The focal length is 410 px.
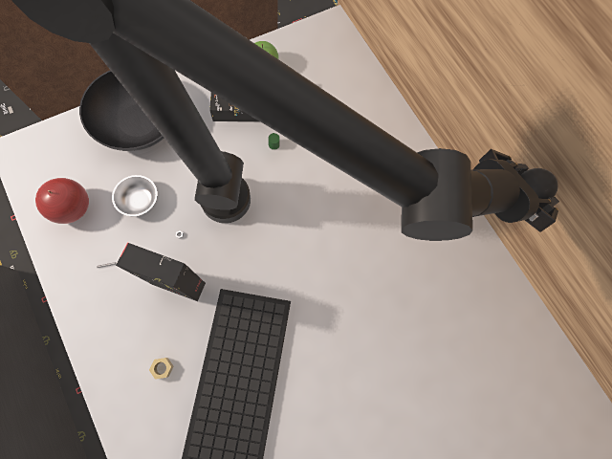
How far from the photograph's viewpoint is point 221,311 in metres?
0.721

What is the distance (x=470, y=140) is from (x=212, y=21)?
0.571 meters

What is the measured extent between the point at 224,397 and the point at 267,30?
1.234 m

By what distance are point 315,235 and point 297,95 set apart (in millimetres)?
452

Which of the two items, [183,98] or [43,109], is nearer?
[183,98]

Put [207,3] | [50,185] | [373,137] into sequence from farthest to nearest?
[207,3] > [50,185] > [373,137]

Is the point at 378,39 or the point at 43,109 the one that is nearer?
the point at 378,39

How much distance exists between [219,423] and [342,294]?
30.4 centimetres

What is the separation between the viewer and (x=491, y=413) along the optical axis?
0.718 meters

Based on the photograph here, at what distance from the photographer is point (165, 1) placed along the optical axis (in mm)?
318

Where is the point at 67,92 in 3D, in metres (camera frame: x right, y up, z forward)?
(-0.727, 0.418, 1.238)

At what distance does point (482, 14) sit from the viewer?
0.606 m

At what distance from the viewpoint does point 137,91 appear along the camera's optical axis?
0.423m

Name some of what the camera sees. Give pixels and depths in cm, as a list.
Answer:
- keyboard [238,378]: 69.4 cm
- box [161,272]: 57.4 cm
- nut [155,365]: 69.1 cm
- bowl [134,195]: 78.4 cm

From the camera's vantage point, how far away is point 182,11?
1.057 ft

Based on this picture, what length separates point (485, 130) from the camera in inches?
28.00

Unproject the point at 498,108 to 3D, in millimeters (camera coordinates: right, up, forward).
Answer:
(313, 197, 661)

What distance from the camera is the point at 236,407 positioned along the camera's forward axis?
677 millimetres
